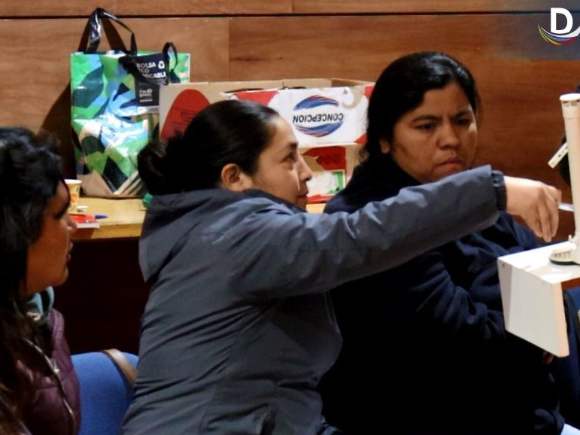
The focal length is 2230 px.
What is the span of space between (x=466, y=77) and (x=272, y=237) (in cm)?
133

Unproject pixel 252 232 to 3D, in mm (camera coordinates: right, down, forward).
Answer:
(-62, 24, 3658)

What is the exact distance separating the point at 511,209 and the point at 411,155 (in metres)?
1.00

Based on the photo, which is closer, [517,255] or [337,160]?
[517,255]

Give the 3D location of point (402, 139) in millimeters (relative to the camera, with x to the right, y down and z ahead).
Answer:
(236, -163, 4680)

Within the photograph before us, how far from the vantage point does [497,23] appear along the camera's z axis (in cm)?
770

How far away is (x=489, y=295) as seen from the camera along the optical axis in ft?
14.5

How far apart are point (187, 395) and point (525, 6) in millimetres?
4343

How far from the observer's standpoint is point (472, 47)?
7.66m

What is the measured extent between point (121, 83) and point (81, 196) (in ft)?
1.15

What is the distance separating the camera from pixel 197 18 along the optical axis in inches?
275

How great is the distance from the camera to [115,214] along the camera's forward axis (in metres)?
5.93

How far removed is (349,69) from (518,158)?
2.72 feet

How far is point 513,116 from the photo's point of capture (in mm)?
7817

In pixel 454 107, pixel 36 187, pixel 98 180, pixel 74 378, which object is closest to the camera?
pixel 36 187

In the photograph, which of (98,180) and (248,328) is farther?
(98,180)

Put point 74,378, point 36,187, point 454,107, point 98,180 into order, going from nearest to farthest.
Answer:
point 36,187, point 74,378, point 454,107, point 98,180

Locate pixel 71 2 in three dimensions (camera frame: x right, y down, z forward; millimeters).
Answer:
(-656, -646, 6730)

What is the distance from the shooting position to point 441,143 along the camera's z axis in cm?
464

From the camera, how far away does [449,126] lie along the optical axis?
4661mm

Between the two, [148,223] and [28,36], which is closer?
[148,223]

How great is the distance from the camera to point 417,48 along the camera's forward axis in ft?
24.7

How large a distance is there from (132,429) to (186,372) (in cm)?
15
